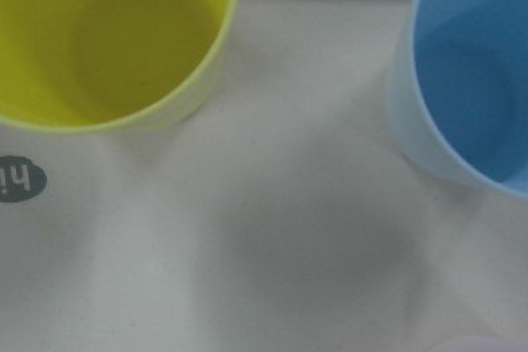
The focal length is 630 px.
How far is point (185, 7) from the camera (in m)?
0.22
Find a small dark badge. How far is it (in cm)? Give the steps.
Position in the image: (8, 180)
Edge pixels: (3, 157), (3, 201)
Size in the image = 201 - 157 = 44 px
True size ≈ 1.5 cm
Distance = focal length × true size / size in the image = 630 × 1.5 / 44 = 21.5 cm
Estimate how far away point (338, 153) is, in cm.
23.1
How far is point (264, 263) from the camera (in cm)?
22.6
